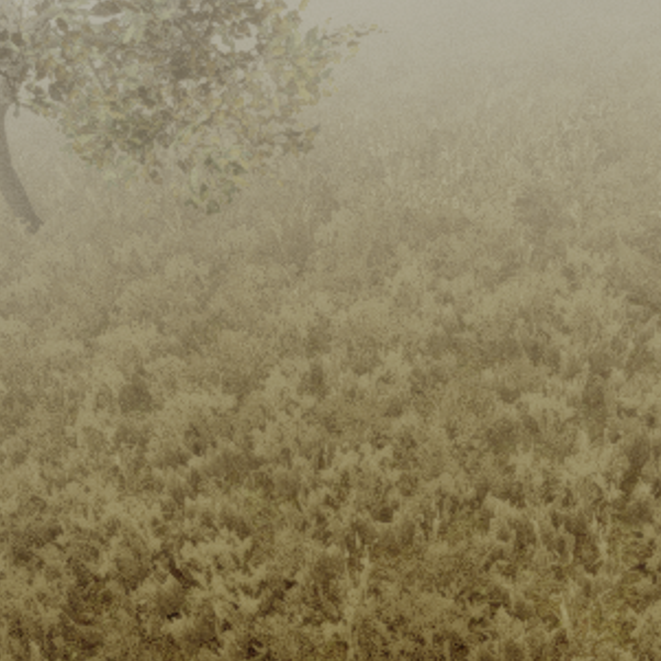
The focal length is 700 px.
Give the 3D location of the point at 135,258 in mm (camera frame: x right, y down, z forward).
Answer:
(-2524, -883, 9114)

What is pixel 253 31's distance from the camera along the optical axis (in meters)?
24.1

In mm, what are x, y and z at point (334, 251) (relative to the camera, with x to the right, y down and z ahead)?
(35, -920, 8876)

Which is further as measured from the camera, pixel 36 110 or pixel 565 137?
pixel 565 137

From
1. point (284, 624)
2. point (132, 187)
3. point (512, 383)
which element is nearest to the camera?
point (284, 624)

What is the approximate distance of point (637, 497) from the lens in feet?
15.3

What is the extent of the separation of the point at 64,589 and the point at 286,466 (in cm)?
183

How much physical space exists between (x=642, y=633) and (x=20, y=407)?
5547 mm

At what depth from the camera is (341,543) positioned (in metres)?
4.67

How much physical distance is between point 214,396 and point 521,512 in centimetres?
284

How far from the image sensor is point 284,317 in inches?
275

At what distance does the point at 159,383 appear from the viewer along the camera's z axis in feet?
21.4

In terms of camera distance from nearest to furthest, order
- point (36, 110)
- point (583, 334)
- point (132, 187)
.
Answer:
1. point (583, 334)
2. point (36, 110)
3. point (132, 187)

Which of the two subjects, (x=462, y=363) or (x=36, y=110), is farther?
(x=36, y=110)

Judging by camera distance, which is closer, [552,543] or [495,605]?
[495,605]

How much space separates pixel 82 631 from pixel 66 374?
322 cm

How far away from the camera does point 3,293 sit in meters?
8.62

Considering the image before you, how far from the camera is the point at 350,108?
13.5 meters

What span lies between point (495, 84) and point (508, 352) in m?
9.66

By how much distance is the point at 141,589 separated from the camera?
4.35 m

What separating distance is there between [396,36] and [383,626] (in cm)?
1958

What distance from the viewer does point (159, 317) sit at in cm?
811

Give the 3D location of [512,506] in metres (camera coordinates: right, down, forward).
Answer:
(1.31, 1.29, 5.02)
